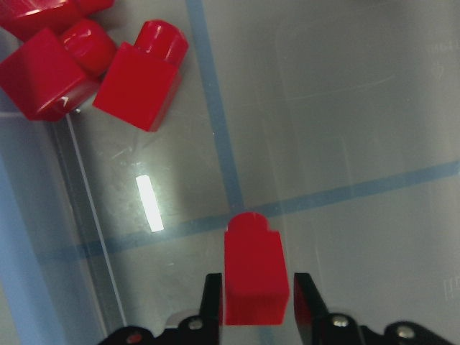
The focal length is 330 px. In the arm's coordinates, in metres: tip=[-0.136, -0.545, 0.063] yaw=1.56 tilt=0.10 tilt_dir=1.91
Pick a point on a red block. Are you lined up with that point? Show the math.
Red block: at (256, 274)
Where the gripper would land: (257, 293)
Offset right in the image ≈ 0.000 m
Offset up in the image ≈ 0.008 m
Image right, in the arm's axes = (cos(yaw), sin(yaw)) = (cos(1.56), sin(1.56)) = (0.011, 1.000)
Image up, in the arm's axes = (-sin(yaw), cos(yaw)) = (-1.000, 0.011)
Move = offset right × image right + offset up × image up = 0.000 × (0.011, 1.000) + 0.008 × (-1.000, 0.011) = (-0.008, 0.000) m
Goal = tip + move = (-0.136, -0.545) + (-0.008, 0.000) = (-0.144, -0.545) m
Distance to move = √((-0.008)² + 0.000²) = 0.008 m
Lined up (within 0.02 m)? 0.008 < 0.02, so yes
